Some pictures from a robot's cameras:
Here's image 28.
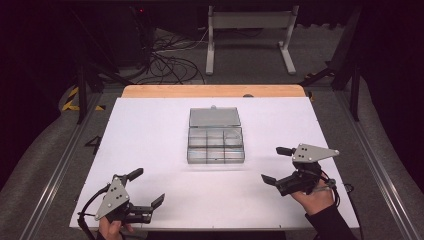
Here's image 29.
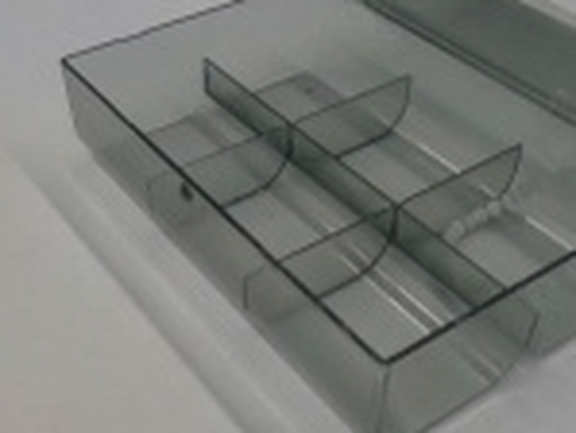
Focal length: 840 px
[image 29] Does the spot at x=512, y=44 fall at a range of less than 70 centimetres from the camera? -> Yep.
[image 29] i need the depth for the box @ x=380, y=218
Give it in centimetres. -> 28.8 centimetres.
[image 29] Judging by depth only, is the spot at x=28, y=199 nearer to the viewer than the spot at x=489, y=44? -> Yep.
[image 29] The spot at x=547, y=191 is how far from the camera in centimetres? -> 30.5 centimetres.
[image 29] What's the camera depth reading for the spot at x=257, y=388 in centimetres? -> 25.3 centimetres.
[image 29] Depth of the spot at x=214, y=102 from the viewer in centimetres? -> 36.4 centimetres.
